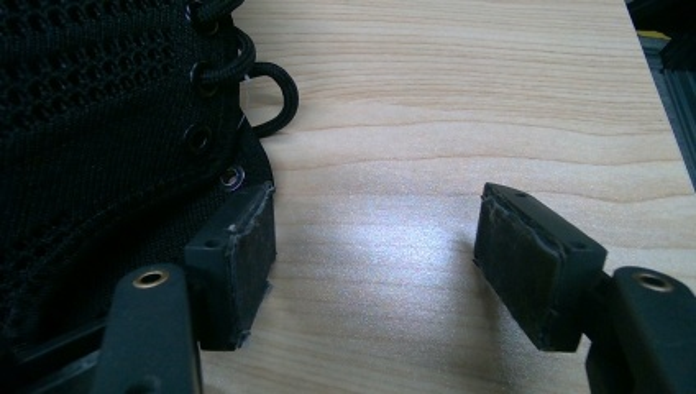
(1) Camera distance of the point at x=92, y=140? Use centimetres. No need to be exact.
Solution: 9 cm
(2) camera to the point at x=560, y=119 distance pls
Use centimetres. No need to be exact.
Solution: 14 cm
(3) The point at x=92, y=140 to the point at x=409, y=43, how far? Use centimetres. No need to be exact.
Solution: 13 cm
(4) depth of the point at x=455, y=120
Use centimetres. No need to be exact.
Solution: 14 cm
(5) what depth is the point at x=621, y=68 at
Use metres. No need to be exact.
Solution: 0.15 m
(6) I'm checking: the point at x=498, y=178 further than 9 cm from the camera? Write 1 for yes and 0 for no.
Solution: 1
